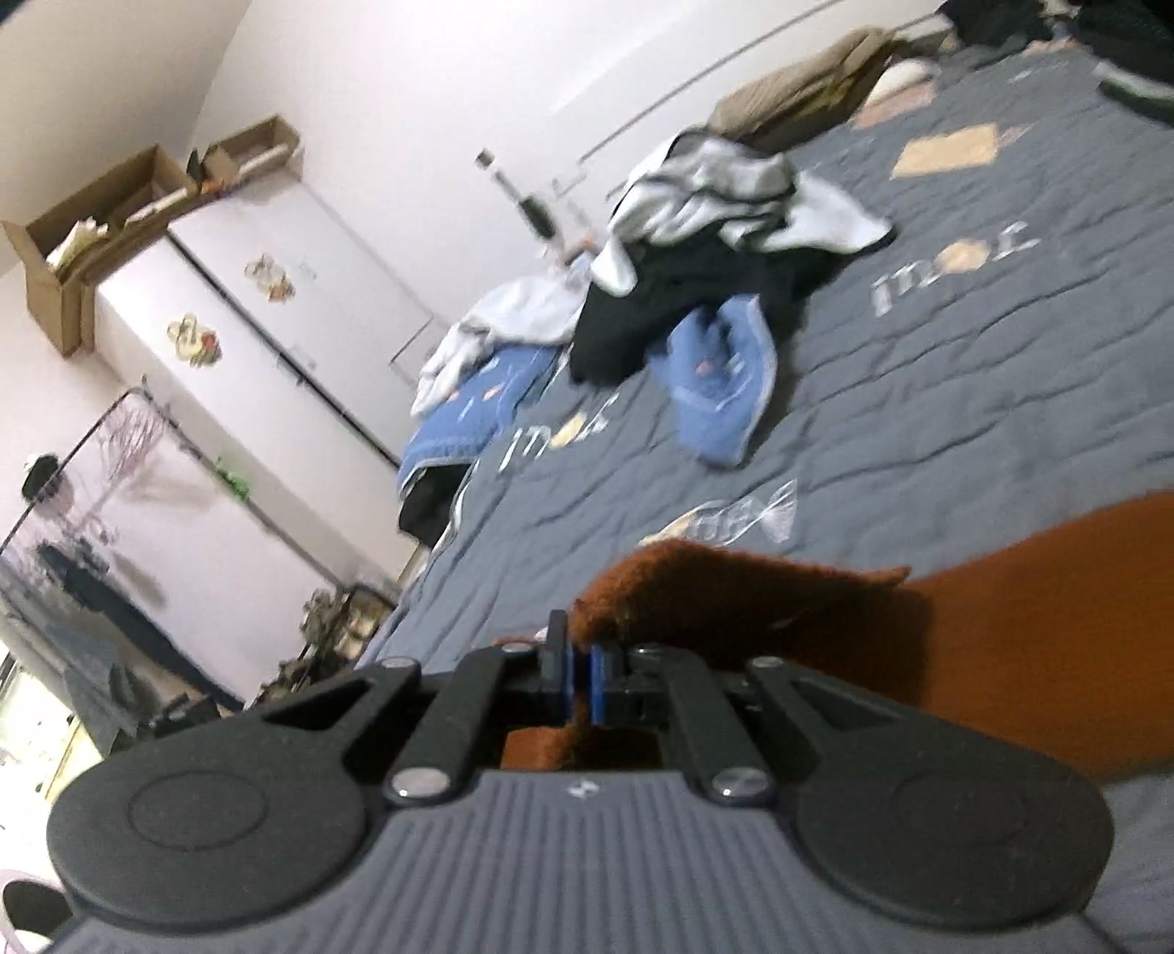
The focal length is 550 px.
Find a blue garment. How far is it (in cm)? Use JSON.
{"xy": [454, 432], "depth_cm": 110.3}
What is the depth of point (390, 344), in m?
2.278
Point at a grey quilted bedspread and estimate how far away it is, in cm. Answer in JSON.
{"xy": [976, 389], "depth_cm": 31.3}
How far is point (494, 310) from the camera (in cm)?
126.9
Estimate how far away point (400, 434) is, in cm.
220.2
